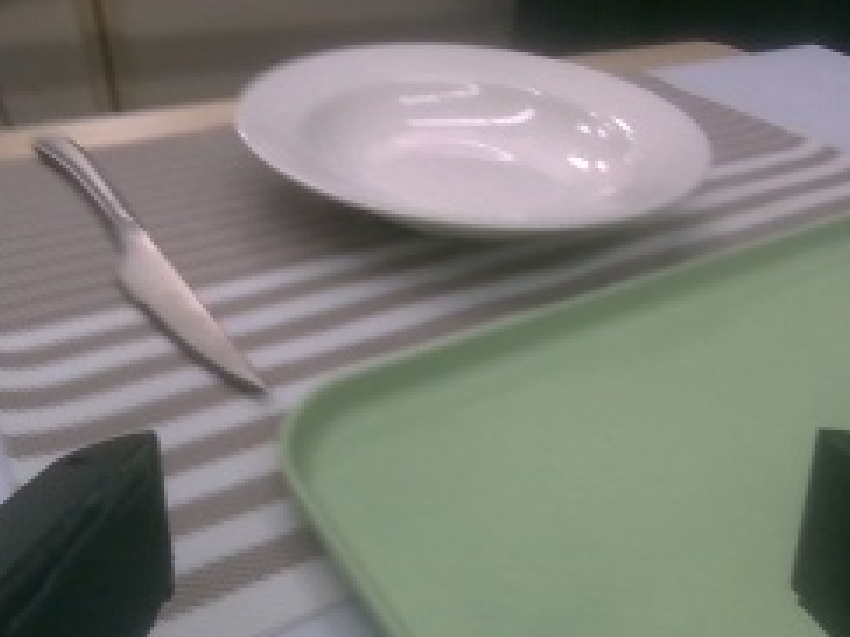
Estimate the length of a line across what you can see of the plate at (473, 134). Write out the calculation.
True size ~ 20.0 cm
Edges: (235, 109), (707, 169)
Size in the image = sqrt((707 - 235)**2 + (169 - 109)**2) = 476 px
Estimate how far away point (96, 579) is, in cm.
7.2
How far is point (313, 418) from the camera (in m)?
0.220
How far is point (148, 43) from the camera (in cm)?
125.5
